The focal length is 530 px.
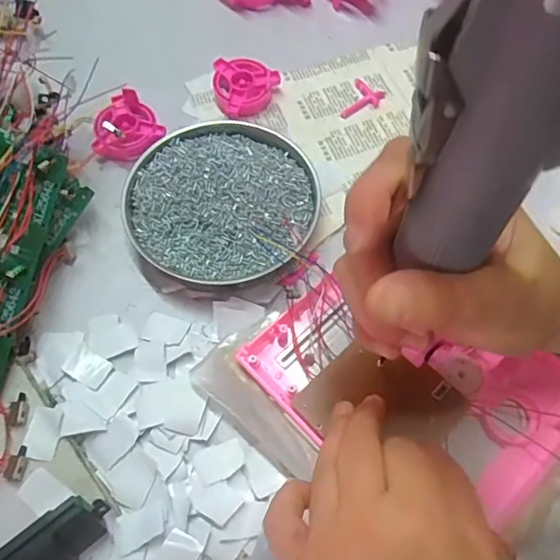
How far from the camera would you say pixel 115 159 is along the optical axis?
414 millimetres

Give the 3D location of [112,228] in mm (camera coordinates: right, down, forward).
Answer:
(-123, -38, 390)

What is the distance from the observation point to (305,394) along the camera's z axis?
30.4 cm

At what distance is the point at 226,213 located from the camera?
38.2 centimetres

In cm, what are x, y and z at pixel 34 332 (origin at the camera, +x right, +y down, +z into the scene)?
(-16.3, 3.5, 35.1)

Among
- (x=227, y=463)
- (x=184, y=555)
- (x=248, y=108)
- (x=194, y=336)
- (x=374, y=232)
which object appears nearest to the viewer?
(x=374, y=232)

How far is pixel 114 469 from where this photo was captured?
12.13 inches

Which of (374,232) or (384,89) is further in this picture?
(384,89)

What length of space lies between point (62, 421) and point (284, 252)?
176mm

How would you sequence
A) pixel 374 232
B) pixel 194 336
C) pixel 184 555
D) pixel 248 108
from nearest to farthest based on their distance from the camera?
pixel 374 232, pixel 184 555, pixel 194 336, pixel 248 108

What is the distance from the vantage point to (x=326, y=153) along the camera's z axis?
419 millimetres

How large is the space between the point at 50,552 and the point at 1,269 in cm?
16.3

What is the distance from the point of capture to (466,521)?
0.725 ft

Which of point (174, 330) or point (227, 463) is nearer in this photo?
point (227, 463)

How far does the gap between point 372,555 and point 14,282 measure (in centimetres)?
25.6

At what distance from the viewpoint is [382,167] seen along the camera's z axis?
0.608 feet

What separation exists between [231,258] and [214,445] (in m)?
0.126

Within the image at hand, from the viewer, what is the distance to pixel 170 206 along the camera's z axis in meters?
0.379

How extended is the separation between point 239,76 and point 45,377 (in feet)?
0.897

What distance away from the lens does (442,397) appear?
0.294m

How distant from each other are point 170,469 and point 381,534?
0.146 m

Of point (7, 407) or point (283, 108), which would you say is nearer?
point (7, 407)

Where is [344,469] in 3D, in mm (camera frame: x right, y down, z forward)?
(29, 86, 241)
